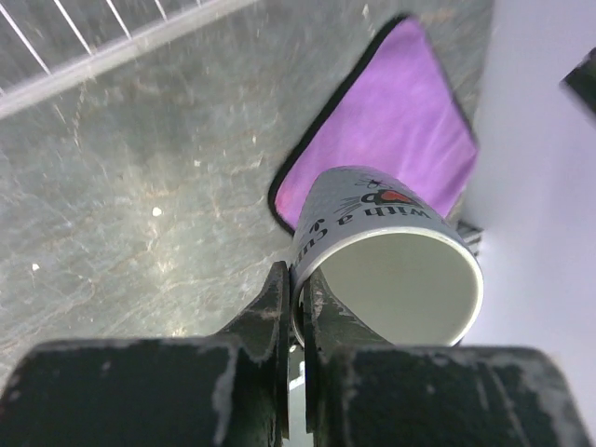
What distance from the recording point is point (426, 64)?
432mm

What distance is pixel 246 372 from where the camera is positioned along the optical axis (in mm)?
42

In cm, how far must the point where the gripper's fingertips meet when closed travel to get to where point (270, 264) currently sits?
26.6

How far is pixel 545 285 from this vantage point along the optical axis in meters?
0.584

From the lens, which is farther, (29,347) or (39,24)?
(29,347)

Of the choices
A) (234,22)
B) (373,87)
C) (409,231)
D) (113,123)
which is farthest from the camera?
(373,87)

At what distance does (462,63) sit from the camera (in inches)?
19.00

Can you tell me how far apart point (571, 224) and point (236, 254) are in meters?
0.488

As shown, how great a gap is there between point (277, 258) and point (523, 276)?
452 millimetres

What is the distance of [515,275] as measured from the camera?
2.048ft

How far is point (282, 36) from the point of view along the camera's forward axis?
330mm

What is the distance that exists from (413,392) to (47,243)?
0.321m

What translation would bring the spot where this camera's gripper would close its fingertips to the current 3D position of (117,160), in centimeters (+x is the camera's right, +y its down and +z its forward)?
(-14.5, -6.9, 13.7)

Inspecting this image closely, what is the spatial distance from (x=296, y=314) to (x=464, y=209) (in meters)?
0.623

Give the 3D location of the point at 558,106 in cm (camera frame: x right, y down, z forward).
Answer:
(35.3, -16.1, 49.9)

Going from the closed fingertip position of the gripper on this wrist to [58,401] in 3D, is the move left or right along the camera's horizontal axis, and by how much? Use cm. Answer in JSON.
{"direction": "left", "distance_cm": 1.9}

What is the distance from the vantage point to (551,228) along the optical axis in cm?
55.2

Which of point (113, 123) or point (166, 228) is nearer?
point (113, 123)

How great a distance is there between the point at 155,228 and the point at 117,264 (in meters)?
0.043

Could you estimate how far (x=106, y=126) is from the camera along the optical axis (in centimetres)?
27.4

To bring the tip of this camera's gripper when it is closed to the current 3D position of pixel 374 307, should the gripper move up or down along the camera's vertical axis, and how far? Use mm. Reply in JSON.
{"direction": "down", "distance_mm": 21}

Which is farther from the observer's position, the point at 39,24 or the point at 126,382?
the point at 39,24

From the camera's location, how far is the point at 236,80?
319 millimetres

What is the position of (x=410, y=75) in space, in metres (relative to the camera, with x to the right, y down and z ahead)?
(0.125, -0.172, 0.423)

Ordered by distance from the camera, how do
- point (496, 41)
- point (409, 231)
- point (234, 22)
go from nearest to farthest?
point (409, 231) → point (234, 22) → point (496, 41)

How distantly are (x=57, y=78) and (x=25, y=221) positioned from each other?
10.5cm

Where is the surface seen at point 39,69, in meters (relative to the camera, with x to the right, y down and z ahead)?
(-0.178, -0.103, 0.241)
